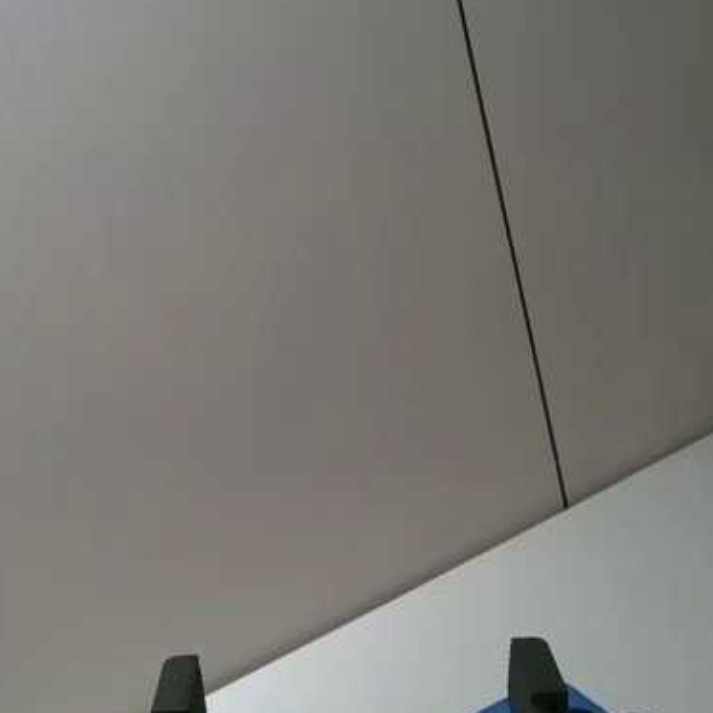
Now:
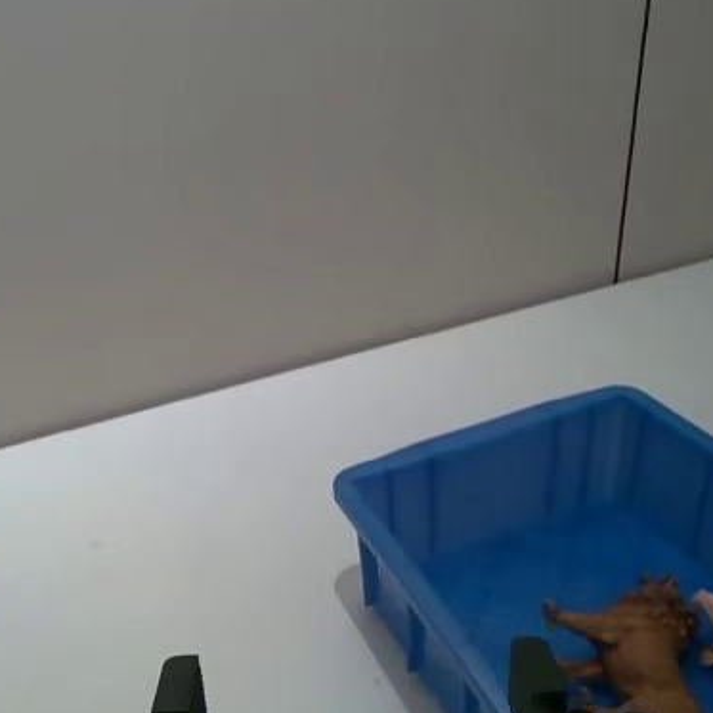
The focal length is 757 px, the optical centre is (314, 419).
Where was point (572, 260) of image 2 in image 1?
[514, 496]
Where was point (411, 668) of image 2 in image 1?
out of view
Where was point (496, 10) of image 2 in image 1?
[371, 305]
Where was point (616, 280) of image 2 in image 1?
[567, 503]
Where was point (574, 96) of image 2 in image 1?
[469, 354]
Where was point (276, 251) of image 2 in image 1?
[209, 563]
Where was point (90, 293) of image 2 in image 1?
[30, 646]
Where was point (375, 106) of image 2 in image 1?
[276, 412]
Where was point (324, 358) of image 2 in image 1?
[282, 650]
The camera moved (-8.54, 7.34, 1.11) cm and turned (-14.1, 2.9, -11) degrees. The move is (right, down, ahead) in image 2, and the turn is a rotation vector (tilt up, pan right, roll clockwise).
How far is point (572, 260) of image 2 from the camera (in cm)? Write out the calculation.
Same point in image 1: (514, 496)
Lens distortion: small
With the camera's turn undone = (514, 496) rotated by (14.1, -2.9, 11) degrees = (473, 343)
Parallax in x = 473 − 572 = -99 px
Pixels from centre = 473 − 314 = 159 px
Depth = (focal length × move right − pixels from centre × move ahead) / parallax = (757 × (-8.54) − 159 × 1.11) / (-99) = (-6464.78 − 176.49) / (-99) = -6641.27 / (-99) = 67.1 cm
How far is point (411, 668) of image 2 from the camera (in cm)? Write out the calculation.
Same point in image 1: out of view, so can't triangulate
Estimated depth ≈ 34.1 cm
